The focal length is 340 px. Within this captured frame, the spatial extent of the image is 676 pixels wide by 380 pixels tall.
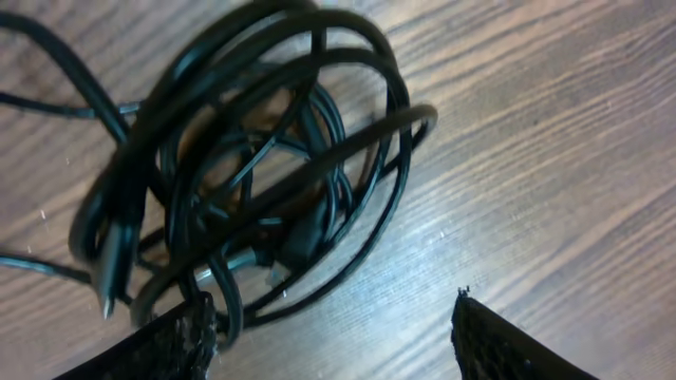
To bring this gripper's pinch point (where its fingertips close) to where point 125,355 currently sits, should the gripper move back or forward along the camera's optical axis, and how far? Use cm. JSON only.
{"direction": "back", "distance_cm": 3.6}

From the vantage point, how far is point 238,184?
160 mm

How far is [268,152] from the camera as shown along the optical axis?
161 millimetres

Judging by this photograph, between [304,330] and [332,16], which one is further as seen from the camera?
[304,330]

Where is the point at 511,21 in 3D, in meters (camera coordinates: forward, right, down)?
(0.161, 0.081, -0.080)

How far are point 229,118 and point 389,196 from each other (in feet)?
0.285

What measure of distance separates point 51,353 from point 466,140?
9.61 inches

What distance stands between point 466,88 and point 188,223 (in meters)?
0.147

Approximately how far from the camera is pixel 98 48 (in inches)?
5.56

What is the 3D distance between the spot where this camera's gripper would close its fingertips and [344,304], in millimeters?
105

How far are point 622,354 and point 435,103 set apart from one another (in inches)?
9.10

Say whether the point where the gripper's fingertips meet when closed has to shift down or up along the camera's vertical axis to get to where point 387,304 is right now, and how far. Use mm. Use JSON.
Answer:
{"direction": "down", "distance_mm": 33}

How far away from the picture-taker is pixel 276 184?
161mm

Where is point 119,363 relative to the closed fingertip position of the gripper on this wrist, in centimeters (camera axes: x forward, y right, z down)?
(-3.8, -3.6, -0.4)

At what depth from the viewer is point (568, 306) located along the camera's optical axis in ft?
0.719

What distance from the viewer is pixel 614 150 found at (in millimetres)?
189

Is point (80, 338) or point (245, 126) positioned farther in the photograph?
point (80, 338)

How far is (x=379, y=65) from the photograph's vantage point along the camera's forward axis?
0.155 meters

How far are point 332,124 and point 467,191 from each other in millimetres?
83

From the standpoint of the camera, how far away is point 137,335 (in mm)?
67

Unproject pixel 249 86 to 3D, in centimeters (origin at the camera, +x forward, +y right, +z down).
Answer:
(14.5, -3.8, -4.4)

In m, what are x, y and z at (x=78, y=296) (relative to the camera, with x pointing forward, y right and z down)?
(0.172, -0.132, 0.054)

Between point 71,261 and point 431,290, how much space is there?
0.623 feet

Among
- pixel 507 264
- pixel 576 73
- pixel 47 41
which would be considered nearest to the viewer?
pixel 47 41

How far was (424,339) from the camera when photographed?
21.1cm

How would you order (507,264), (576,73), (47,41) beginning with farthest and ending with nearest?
(507,264) → (576,73) → (47,41)

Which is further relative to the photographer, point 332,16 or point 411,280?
point 411,280
